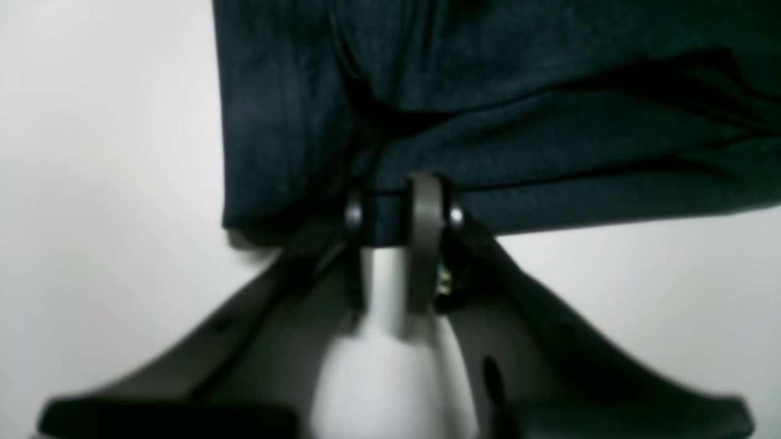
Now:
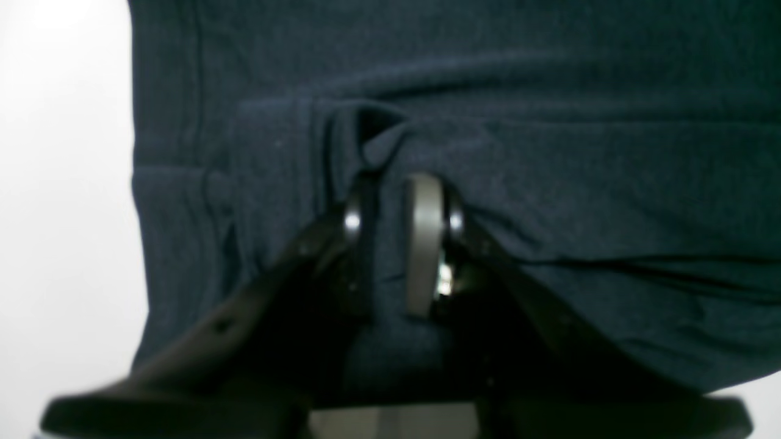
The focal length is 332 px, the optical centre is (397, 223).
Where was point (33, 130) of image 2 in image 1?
out of view
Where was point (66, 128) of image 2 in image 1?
out of view
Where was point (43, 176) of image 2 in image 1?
out of view
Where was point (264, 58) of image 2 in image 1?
out of view
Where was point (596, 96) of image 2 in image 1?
out of view
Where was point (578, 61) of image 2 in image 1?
out of view
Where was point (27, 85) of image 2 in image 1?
out of view
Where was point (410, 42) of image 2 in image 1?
out of view
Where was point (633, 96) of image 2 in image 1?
out of view
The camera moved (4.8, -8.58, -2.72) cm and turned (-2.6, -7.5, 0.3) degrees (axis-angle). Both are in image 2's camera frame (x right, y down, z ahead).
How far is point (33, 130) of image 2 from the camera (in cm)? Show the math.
Match in image 1: out of view, so can't triangulate
Estimated depth ~ 12.4 cm
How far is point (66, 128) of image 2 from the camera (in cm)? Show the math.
Match in image 1: out of view, so can't triangulate
Estimated depth ~ 12.6 cm
